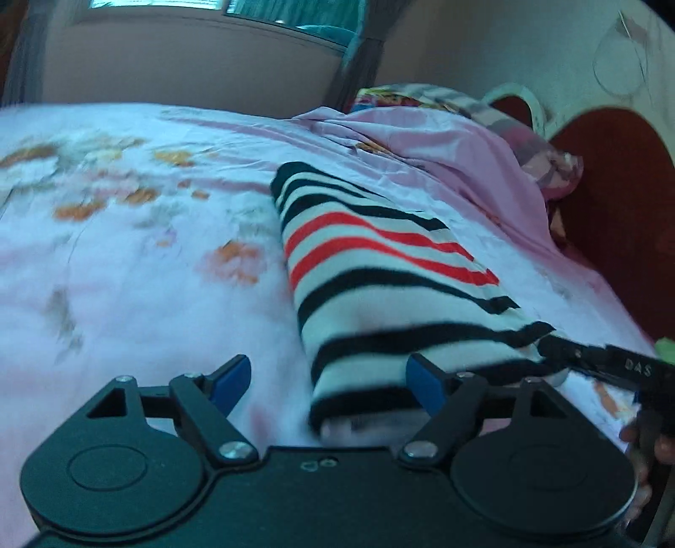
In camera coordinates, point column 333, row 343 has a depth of 16 centimetres.
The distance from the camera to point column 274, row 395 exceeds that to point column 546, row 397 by 7 centimetres.
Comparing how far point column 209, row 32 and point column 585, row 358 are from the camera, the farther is point column 209, row 32.
